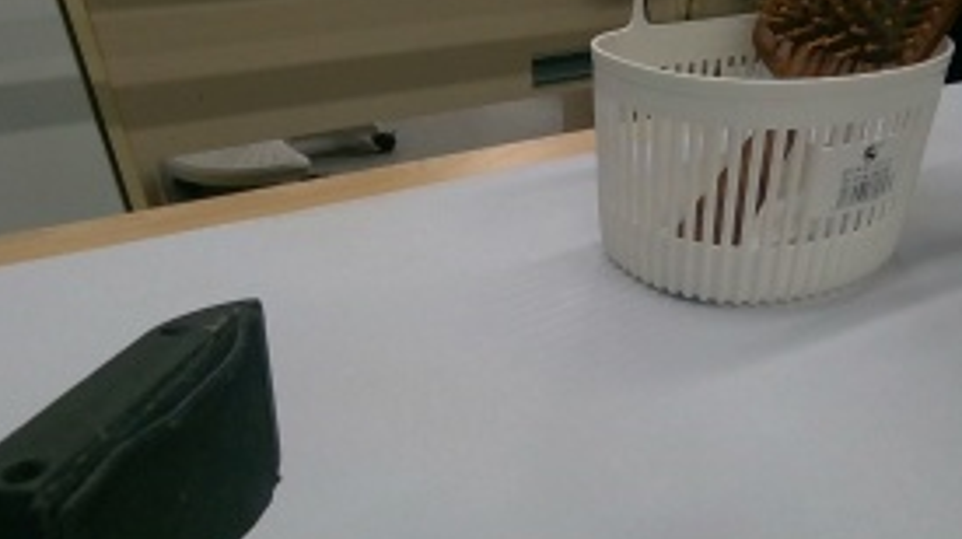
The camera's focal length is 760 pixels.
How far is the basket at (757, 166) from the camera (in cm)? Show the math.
Real span: about 14.1 cm
Edge pixels: (597, 64), (920, 156)
Apparent span = sqrt((920 - 597)^2 + (156 - 64)^2) = 336 px
Depth = focal length * real span / apparent span = 760 * 14.1 / 336 = 31.9 cm
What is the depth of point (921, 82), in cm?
29.6
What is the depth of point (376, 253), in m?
0.382
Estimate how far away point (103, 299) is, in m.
0.348
